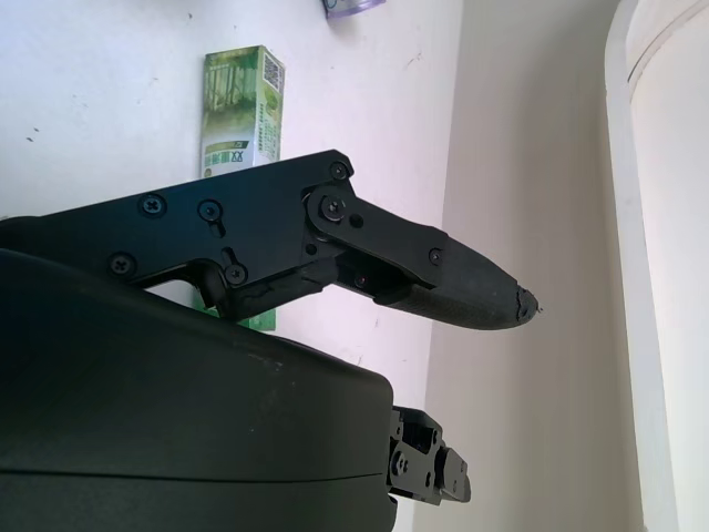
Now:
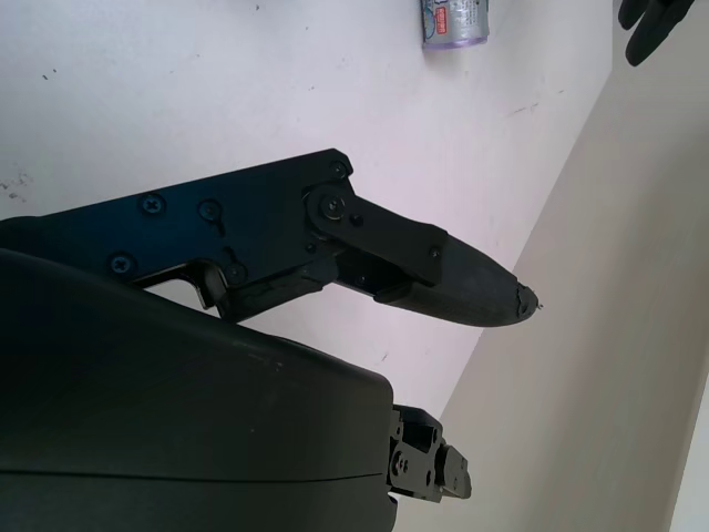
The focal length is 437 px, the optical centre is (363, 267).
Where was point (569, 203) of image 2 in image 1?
[467, 135]
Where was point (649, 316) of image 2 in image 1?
[560, 211]
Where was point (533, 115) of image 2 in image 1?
[420, 63]
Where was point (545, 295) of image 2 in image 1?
[474, 221]
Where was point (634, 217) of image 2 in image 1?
[522, 132]
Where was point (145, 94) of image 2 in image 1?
[123, 130]
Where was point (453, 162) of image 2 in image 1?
[376, 124]
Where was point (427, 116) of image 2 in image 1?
[346, 87]
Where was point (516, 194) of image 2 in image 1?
[427, 139]
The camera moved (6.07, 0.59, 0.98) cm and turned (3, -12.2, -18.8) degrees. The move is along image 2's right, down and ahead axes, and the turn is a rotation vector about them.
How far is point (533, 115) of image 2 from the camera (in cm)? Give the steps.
In image 1: (420, 63)
Lens distortion: small
Corrected for the turn = (420, 63) rotated by (-3, 12.2, 18.8) degrees = (578, 123)
Disparity in x = 578 - 533 = 45 px
Pixels from centre = 578 - 363 = 215 px
Depth = (focal length · move right - pixels from centre · move ahead) / disparity = (437 · 6.07 - 215 · 0.98) / 45 = (2652.59 - 210.7) / 45 = 2441.89 / 45 = 54.3 cm
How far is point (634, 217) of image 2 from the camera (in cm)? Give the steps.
In image 1: (522, 132)
Lens distortion: small
Corrected for the turn = (522, 132) rotated by (-3, 12.2, 18.8) degrees = (671, 222)
Disparity in x = 671 - 634 = 37 px
Pixels from centre = 671 - 363 = 308 px
Depth = (focal length · move right - pixels from centre · move ahead) / disparity = (437 · 6.07 - 308 · 0.98) / 37 = (2652.59 - 301.84) / 37 = 2350.75 / 37 = 63.5 cm
